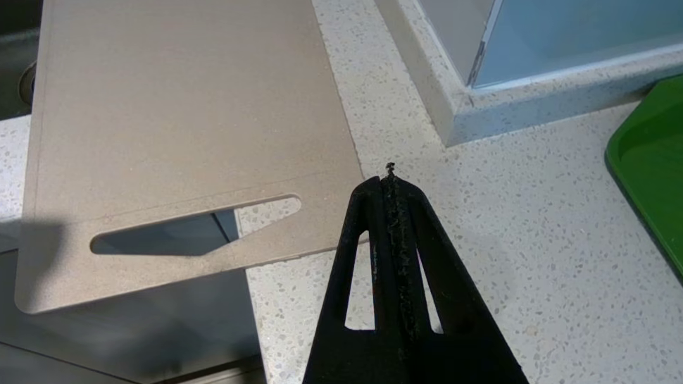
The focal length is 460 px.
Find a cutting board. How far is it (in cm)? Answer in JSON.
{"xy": [186, 115], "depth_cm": 35.7}
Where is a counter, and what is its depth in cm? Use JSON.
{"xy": [524, 249], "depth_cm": 30.3}
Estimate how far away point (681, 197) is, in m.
0.319
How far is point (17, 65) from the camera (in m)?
0.677
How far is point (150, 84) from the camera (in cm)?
36.9
